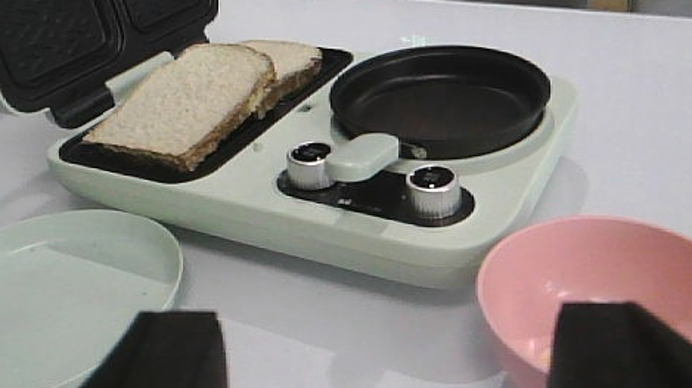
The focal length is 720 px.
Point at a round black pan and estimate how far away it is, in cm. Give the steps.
Position in the image: (455, 101)
Opposite edges: (331, 102), (546, 102)
Size in pixels = 546 − 331 = 215 px
Real size ≈ 15.7 cm
Depth = focal length × real size / size in pixels = 720 × 15.7 / 215 = 52.6 cm
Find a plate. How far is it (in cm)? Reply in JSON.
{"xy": [12, 317], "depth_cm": 46.4}
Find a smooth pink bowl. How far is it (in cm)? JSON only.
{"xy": [589, 258], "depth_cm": 41.4}
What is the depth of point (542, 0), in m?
1.770
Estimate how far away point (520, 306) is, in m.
0.397
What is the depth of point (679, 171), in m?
0.561
